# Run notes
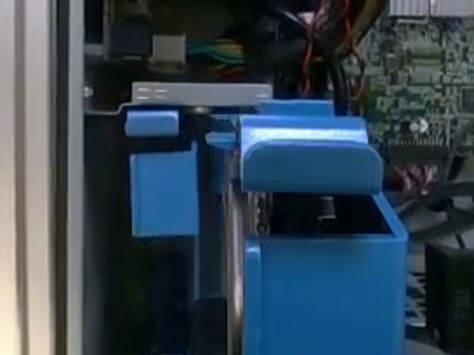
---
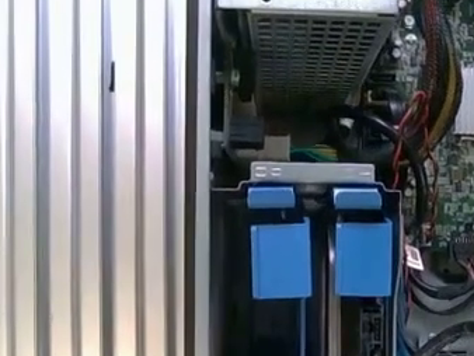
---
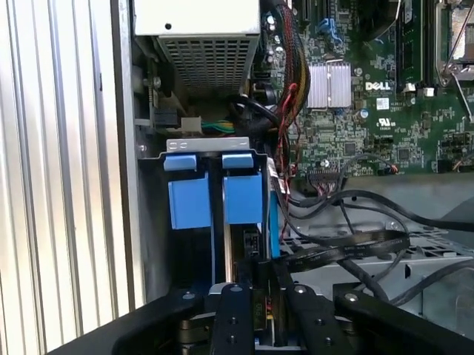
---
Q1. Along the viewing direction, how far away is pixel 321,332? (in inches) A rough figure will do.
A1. 3 inches

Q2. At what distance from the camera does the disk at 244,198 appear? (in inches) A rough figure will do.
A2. 6 inches

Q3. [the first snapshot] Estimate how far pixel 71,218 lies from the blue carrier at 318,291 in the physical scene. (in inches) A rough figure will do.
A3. 5 inches

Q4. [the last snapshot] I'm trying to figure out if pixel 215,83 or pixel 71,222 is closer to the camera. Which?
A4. pixel 215,83

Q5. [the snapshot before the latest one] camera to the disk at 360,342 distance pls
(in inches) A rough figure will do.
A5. 8 inches

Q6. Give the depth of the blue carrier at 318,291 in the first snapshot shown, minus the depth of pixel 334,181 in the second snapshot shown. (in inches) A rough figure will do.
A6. -4 inches

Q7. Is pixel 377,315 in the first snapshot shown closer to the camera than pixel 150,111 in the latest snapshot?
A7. yes

